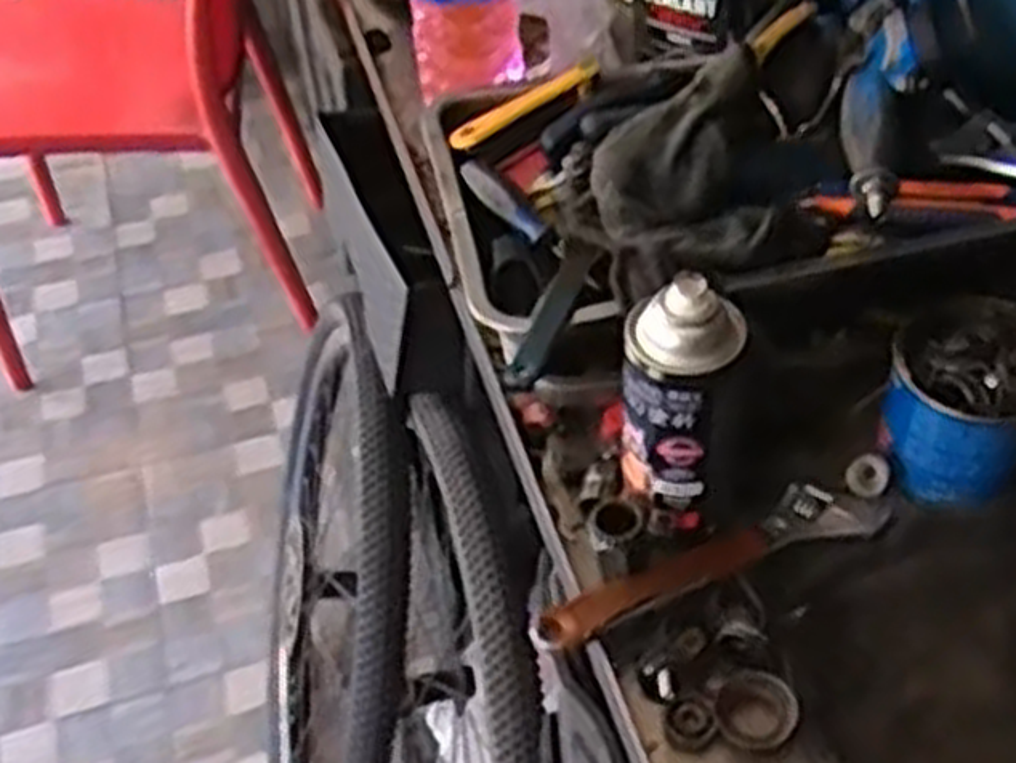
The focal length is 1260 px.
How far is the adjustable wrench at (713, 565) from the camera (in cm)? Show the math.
Opposite edges: (532, 632), (890, 498)
Actual span across the view ~ 22.1 cm
Apparent span = sqrt((890 - 532)**2 + (632 - 498)**2) = 382 px
Distance from the camera = focal length * actual span / apparent span = 1260 * 22.1 / 382 = 72.9 cm
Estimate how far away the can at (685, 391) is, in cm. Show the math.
Opposite edges: (695, 272), (652, 499)
Actual span across the view ~ 12.5 cm
Apparent span = sqrt((695 - 652)**2 + (499 - 272)**2) = 231 px
Distance from the camera = focal length * actual span / apparent span = 1260 * 12.5 / 231 = 68.2 cm
